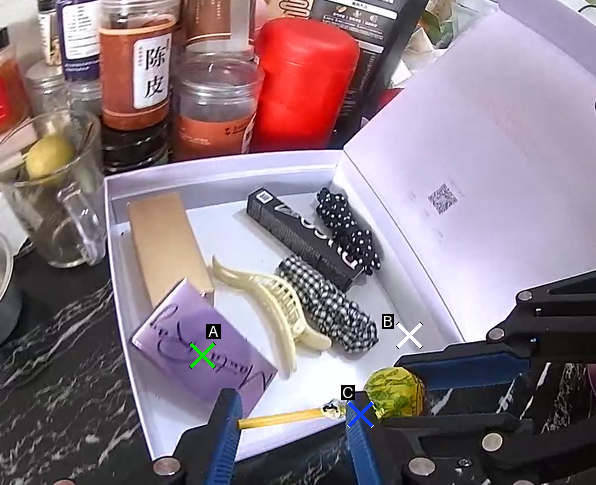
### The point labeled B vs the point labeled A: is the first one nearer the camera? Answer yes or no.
no

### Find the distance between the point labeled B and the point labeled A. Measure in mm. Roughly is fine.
178 mm

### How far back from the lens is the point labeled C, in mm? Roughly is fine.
99 mm

